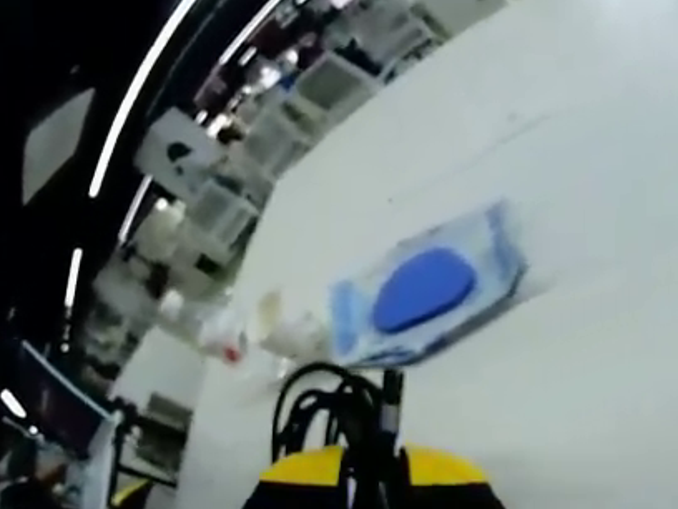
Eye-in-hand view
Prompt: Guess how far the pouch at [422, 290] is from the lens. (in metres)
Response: Its depth is about 0.309 metres.

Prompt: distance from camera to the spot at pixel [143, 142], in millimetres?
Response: Depth: 4767 millimetres.

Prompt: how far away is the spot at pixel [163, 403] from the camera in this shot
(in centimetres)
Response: 170.7 centimetres.

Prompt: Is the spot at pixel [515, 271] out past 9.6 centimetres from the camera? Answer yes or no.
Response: yes

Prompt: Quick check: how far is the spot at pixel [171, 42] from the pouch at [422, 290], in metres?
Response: Just about 5.441 metres.

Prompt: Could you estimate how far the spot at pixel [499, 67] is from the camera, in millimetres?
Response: 483 millimetres or so.

